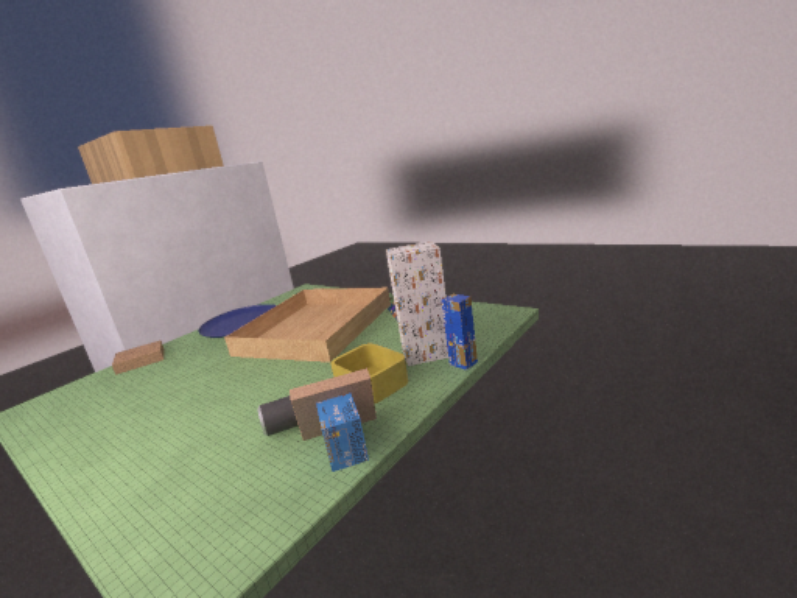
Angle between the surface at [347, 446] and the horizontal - 90 degrees
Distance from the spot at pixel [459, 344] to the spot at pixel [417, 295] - 12.4 centimetres
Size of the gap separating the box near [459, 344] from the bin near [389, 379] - 9.1 centimetres
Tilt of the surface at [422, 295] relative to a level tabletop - 90 degrees
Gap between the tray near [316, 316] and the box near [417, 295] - 15.0 centimetres
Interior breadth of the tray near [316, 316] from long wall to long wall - 28.8 centimetres
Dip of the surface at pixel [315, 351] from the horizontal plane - 90 degrees
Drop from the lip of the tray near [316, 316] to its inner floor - 5.1 centimetres
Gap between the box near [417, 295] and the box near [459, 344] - 1.5 centimetres
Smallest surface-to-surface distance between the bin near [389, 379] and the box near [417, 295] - 3.4 centimetres
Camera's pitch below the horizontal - 19 degrees
